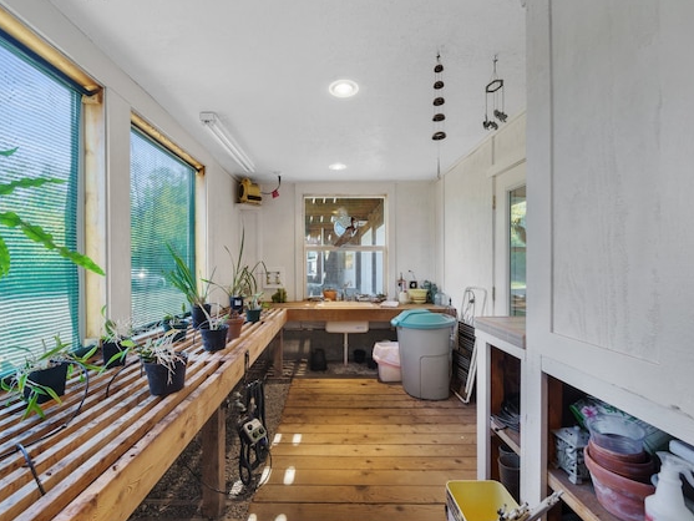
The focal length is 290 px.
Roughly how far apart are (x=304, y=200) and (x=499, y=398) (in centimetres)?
339

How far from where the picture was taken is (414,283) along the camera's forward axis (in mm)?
4144

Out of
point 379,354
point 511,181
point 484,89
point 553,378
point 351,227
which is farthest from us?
point 351,227

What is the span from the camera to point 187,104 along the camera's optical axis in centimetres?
198

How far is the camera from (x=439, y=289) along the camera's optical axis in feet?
13.2

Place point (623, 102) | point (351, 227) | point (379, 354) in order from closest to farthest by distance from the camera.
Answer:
point (623, 102), point (379, 354), point (351, 227)

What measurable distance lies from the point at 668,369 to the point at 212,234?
3099 millimetres

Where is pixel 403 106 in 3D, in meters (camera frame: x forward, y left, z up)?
(2.13, -0.39, 1.11)

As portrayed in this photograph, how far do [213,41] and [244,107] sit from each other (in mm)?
645

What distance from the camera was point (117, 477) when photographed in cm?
68

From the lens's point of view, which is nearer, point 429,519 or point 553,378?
point 553,378

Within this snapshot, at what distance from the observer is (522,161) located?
7.42ft

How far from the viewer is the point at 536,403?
3.37 feet

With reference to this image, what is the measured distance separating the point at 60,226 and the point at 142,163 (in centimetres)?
79

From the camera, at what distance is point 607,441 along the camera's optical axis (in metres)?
0.89

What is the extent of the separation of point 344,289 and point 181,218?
2.39 meters

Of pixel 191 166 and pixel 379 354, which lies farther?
pixel 379 354

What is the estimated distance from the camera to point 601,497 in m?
0.86

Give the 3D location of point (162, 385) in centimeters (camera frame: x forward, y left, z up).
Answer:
(108, 71, -48)

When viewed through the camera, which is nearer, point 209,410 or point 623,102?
point 623,102

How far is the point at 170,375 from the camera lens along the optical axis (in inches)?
42.6

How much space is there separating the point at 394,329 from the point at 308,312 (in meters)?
1.33

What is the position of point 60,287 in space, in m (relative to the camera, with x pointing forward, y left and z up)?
(1.31, 1.38, -0.13)
